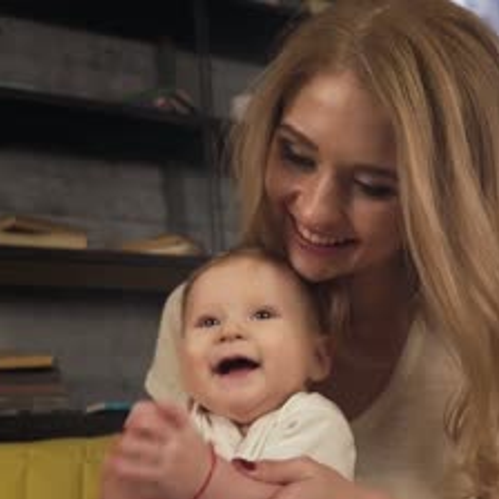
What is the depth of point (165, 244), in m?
2.752
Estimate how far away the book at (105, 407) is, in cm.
249.8
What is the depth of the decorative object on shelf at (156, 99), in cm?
291.3
